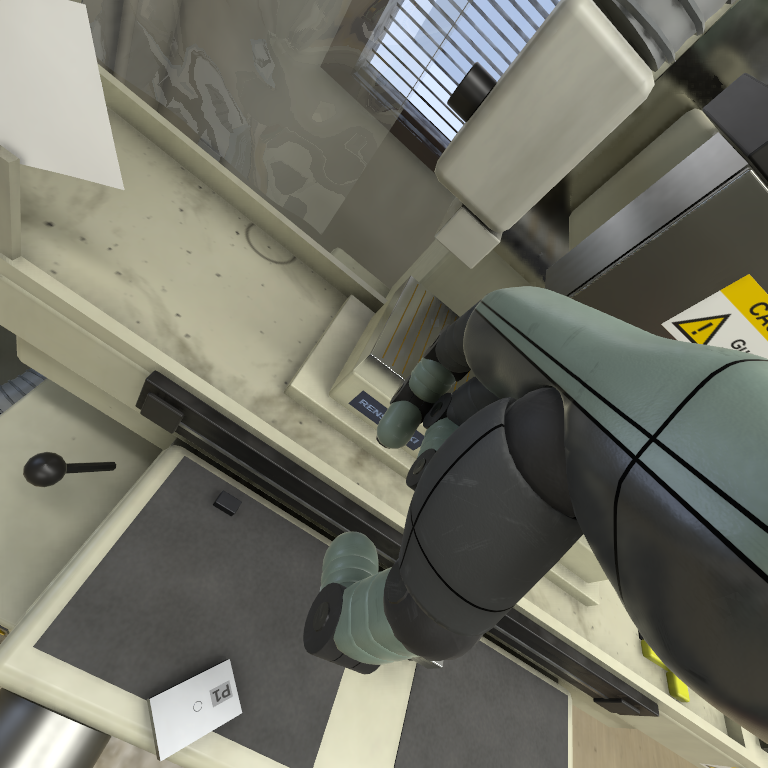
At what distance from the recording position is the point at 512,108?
0.279 metres

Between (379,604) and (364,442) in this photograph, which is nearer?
(379,604)

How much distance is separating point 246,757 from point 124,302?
39.9 centimetres

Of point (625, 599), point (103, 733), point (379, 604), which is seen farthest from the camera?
point (103, 733)

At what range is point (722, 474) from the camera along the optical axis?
59 mm

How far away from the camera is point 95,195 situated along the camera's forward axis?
44.2 centimetres

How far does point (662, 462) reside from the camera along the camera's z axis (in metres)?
0.065

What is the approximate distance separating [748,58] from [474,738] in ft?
2.430

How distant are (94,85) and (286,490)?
0.335m

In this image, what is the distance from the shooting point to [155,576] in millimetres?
367

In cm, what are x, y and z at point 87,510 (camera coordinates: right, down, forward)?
(-37.7, 16.1, 55.4)

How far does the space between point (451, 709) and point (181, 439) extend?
0.401 metres

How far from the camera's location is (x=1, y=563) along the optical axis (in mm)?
486

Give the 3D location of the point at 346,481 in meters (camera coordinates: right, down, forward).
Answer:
(-0.037, 0.095, 0.424)

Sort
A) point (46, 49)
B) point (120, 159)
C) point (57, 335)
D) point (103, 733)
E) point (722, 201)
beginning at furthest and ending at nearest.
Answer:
point (120, 159) > point (57, 335) > point (103, 733) > point (722, 201) > point (46, 49)

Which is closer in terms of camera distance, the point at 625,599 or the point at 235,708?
the point at 625,599

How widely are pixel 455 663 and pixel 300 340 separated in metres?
0.404

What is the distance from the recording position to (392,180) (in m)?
1.125

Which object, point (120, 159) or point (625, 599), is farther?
point (120, 159)

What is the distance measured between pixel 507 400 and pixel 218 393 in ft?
1.120

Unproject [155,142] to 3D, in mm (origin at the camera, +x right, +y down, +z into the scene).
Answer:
(-274, -289, 522)

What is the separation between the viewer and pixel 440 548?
98mm

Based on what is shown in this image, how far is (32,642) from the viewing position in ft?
1.013
